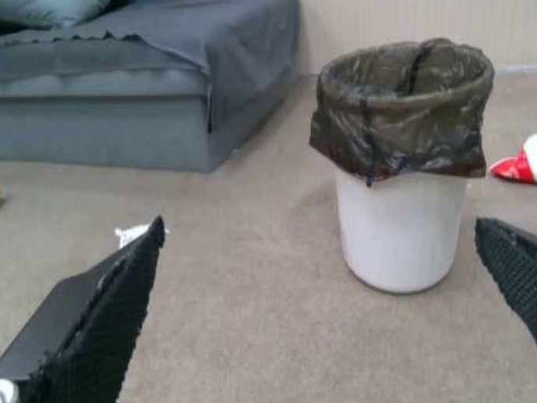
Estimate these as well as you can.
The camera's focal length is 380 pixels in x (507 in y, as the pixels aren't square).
Question: Would you mind estimating how wide the trash bin is? Round it. Use a full sentence.
Answer: The breadth of the trash bin is about 0.22m.

